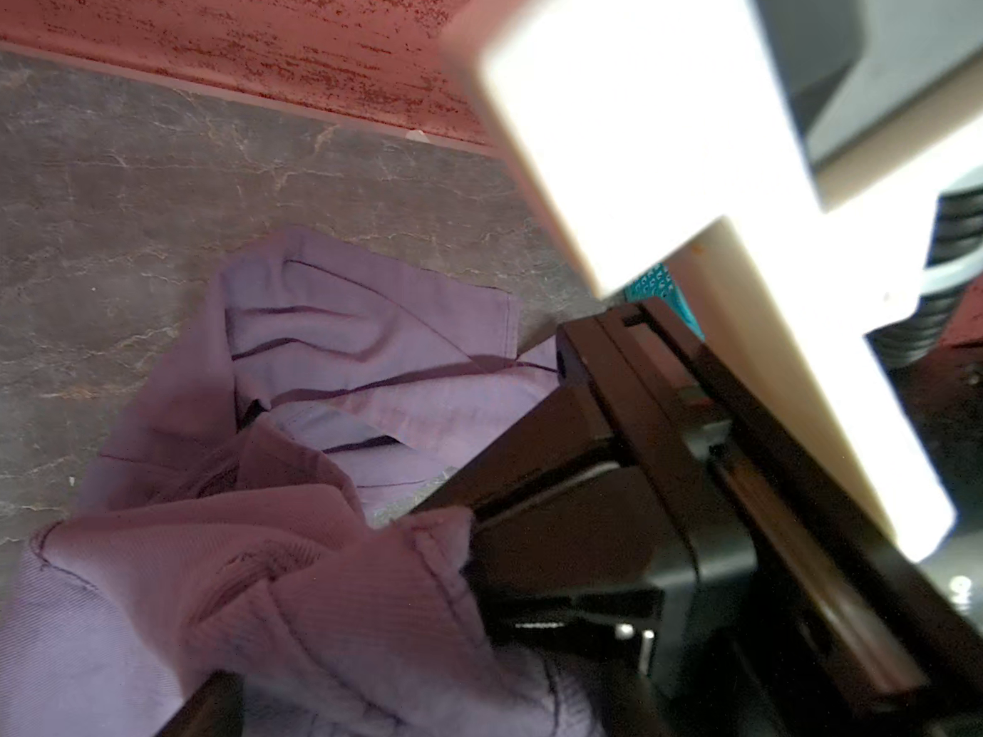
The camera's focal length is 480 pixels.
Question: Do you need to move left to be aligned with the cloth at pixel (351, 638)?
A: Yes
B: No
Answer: A: Yes

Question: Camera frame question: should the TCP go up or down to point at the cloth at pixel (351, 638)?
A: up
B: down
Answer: A: up

